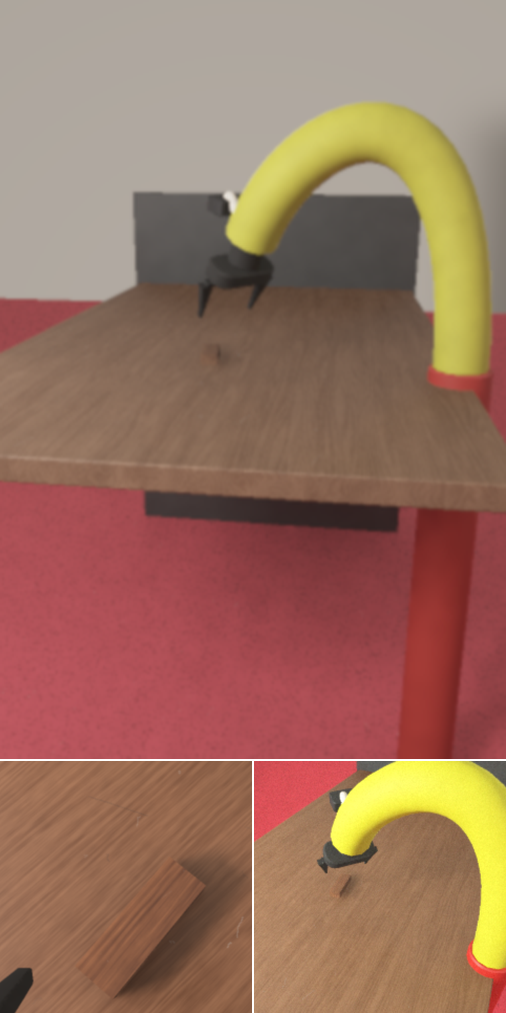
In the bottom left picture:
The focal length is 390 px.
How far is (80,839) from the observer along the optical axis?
24.0 cm

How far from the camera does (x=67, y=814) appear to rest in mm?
244

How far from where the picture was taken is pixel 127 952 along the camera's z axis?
8.21 inches

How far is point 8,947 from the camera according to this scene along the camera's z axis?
0.232 meters

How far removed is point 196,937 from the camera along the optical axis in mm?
221

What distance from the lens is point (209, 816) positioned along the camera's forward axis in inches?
9.24

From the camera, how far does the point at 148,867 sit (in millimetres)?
232
